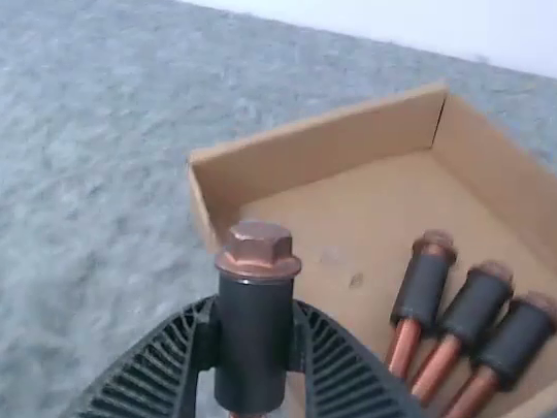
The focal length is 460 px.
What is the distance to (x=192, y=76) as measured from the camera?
31.6cm

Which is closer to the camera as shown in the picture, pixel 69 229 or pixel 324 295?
pixel 324 295

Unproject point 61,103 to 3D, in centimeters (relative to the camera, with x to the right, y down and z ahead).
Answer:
(-13.7, -6.6, 29.6)

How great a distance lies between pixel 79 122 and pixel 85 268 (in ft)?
0.359

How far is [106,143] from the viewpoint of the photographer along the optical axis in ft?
0.894

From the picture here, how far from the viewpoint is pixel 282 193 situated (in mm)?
245

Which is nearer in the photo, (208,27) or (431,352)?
(431,352)

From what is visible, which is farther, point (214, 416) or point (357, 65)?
point (357, 65)

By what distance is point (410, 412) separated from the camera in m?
0.082

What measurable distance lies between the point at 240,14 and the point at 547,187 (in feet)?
0.866

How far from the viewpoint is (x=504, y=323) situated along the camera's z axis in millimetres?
185

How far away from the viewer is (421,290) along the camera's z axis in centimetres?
19.0

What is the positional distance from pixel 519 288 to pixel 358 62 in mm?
191

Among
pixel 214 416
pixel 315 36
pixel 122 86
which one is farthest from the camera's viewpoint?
pixel 315 36

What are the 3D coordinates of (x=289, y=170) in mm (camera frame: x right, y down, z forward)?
(6, -19, 236)

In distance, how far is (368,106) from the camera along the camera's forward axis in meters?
0.229

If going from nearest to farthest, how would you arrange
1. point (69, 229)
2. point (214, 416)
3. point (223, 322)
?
1. point (223, 322)
2. point (214, 416)
3. point (69, 229)

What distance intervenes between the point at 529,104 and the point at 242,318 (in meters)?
0.277

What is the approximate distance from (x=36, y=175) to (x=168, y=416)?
0.702 feet

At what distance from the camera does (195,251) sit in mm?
224

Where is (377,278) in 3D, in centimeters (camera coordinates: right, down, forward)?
(4.5, 3.2, 21.3)

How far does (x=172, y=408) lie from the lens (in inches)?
3.31

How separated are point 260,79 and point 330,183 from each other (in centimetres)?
10.6
